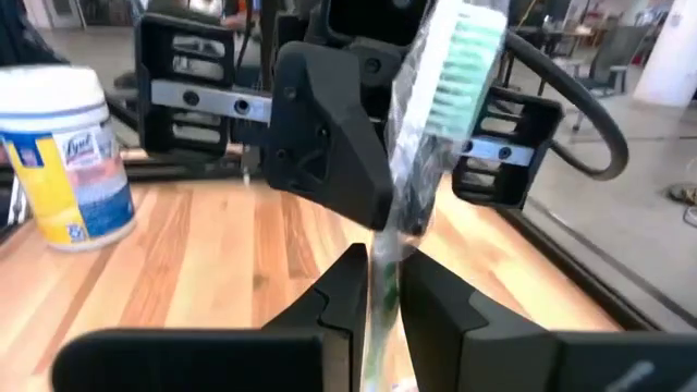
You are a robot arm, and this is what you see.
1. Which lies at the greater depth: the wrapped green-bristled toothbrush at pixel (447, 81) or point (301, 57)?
point (301, 57)
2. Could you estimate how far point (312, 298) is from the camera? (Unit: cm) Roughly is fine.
about 7 centimeters
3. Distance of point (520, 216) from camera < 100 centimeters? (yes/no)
yes
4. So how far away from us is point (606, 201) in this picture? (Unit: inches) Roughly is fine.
about 104 inches
